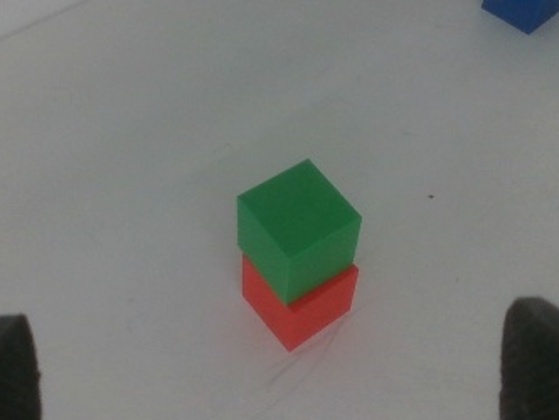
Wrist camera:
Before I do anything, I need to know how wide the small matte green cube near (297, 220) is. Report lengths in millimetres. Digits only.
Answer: 63
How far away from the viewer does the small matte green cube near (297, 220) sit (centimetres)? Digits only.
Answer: 40.6
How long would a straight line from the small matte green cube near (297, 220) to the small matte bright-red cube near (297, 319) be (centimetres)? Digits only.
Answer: 7.3
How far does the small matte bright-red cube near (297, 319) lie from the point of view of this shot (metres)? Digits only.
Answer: 0.446
